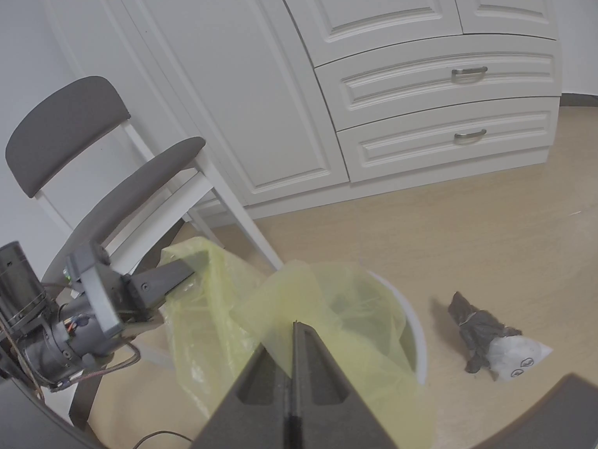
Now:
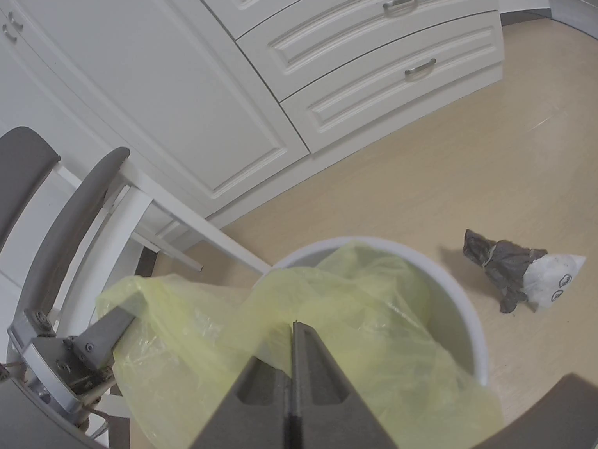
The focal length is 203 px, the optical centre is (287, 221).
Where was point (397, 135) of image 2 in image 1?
[432, 188]
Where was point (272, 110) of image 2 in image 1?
[328, 135]
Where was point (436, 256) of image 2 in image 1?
[426, 306]
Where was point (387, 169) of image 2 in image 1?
[412, 217]
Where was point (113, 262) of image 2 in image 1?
[169, 226]
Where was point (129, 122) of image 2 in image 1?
[201, 107]
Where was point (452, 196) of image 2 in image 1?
[459, 259]
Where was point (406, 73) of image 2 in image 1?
[455, 136]
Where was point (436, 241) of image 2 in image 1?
[432, 293]
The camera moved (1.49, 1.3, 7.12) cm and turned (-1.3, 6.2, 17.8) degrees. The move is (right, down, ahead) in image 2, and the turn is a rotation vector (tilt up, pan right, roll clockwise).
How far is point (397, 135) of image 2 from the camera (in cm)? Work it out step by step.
Match in image 1: (432, 188)
Lens distortion: too large to triangulate
Depth ≈ 55.4 cm
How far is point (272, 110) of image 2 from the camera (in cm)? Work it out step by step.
Match in image 1: (328, 135)
Lens distortion: too large to triangulate
Depth ≈ 48.2 cm
